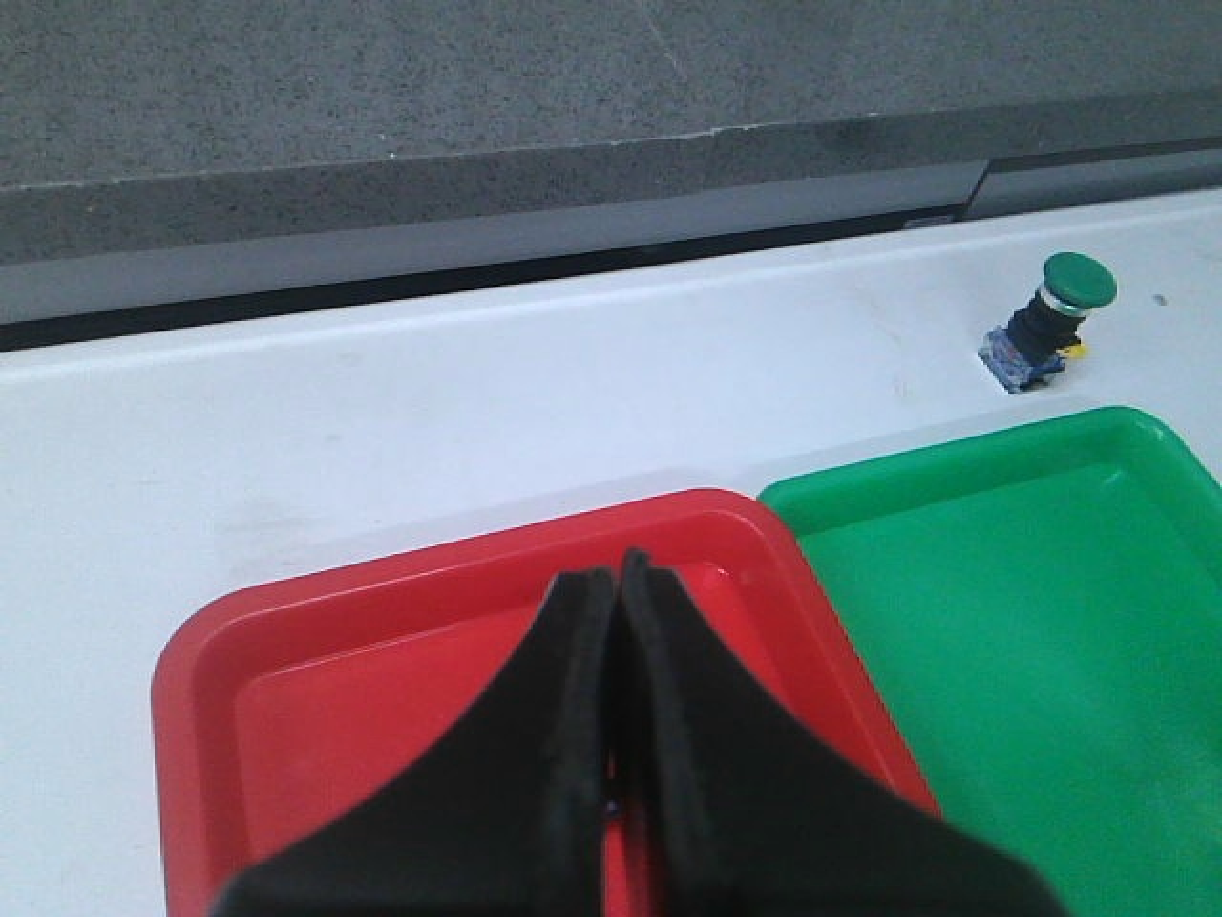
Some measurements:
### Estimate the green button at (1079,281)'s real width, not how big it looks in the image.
The green button at (1079,281): about 1.4 inches.

